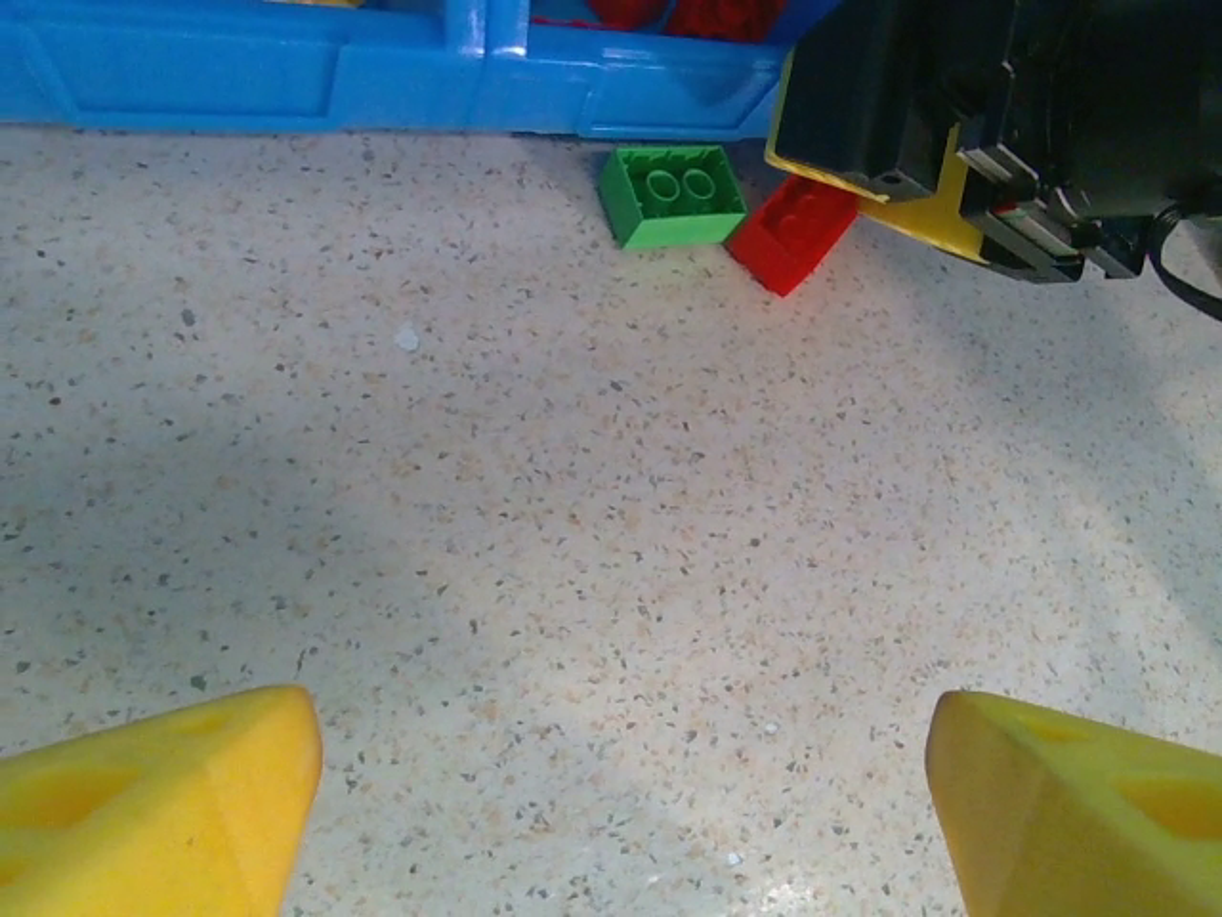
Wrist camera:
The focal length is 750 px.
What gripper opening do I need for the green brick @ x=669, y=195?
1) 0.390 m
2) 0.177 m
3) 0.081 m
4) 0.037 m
4

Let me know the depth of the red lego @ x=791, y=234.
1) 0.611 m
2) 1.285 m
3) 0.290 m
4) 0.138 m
3

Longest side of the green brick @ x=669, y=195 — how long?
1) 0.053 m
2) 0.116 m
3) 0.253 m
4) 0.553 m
1

